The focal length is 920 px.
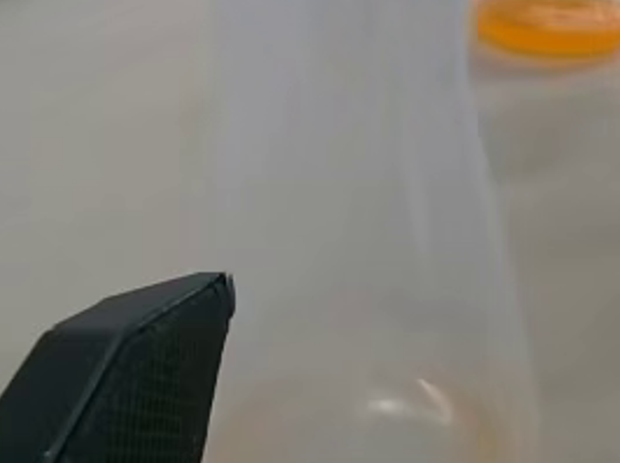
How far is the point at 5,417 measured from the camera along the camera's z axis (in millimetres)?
71

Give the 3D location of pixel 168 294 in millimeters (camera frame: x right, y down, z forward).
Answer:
(-14, 6, 95)

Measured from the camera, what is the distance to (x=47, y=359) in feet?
0.25

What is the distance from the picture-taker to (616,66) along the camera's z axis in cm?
47.1

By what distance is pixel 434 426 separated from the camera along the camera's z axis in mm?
229

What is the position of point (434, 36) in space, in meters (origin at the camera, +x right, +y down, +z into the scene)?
(0.020, -0.032, 0.150)

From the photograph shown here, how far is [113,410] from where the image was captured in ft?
0.24

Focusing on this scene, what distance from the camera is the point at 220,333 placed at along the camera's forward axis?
103 mm

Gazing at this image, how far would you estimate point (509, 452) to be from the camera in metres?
0.22

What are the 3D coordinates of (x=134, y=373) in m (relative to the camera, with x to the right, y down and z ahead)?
(-0.014, 0.012, 0.078)

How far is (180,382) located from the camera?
3.51 inches

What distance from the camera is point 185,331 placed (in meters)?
0.09
